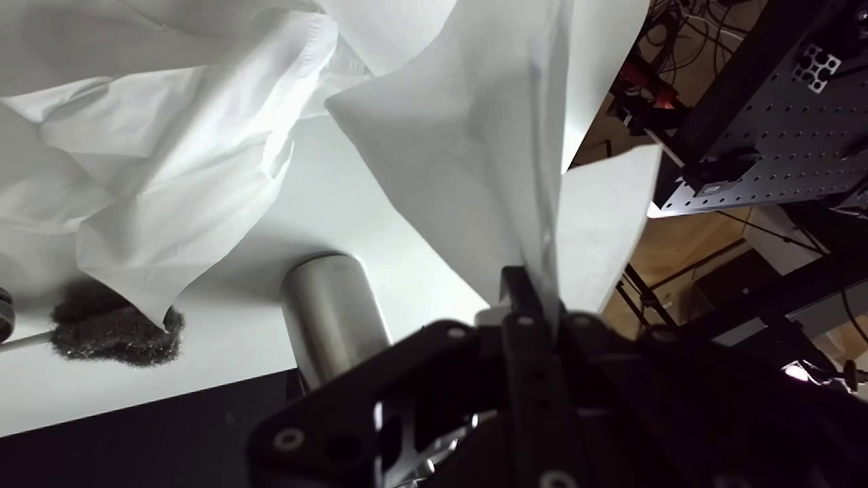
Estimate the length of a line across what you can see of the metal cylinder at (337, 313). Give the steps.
Real size ≈ 8.7 cm
Endpoints: (288, 332), (375, 299)
Apparent size = √((375 − 288)² + (332 − 299)²) = 93 px
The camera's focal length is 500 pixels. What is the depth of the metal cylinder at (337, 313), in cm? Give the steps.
Distance = focal length × real size / apparent size = 500 × 8.7 / 93 = 46.8 cm
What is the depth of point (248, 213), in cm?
35.2
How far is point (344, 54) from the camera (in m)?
0.345
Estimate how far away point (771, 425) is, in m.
0.100
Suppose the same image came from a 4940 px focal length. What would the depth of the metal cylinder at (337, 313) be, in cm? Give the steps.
Distance = focal length × real size / apparent size = 4940 × 8.7 / 93 = 462.1 cm
